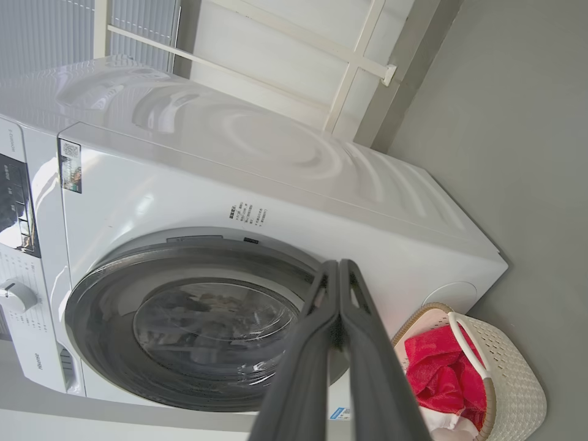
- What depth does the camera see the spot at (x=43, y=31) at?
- Looks like 1225 millimetres.
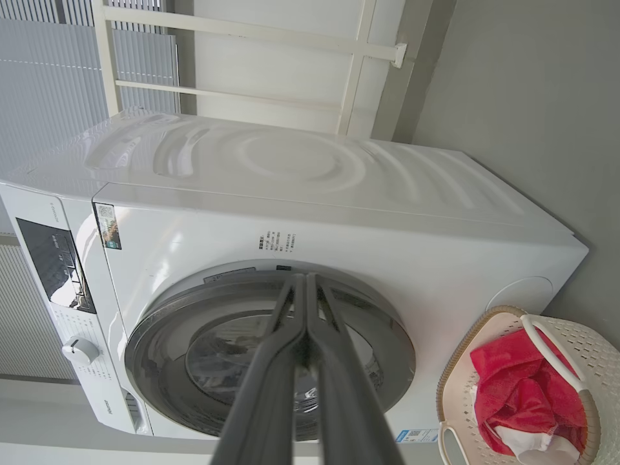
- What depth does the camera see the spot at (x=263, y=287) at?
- Looks like 417 millimetres.
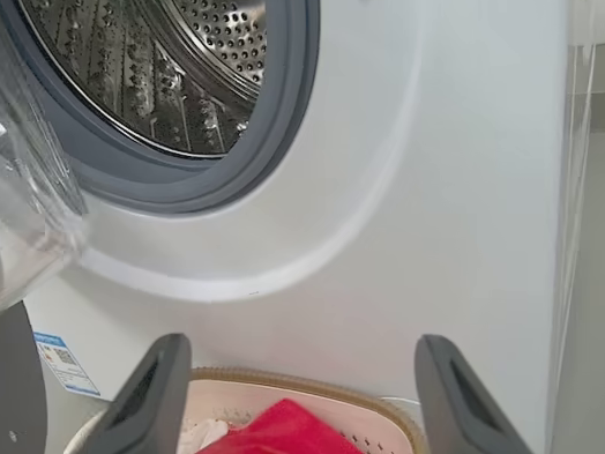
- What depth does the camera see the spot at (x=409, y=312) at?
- Looks like 416 millimetres.
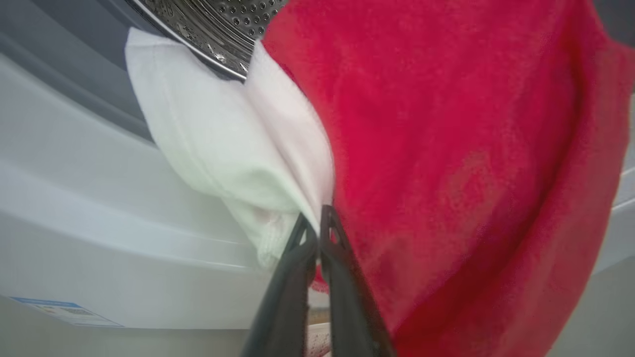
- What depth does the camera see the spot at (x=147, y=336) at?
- Looks like 311 millimetres.
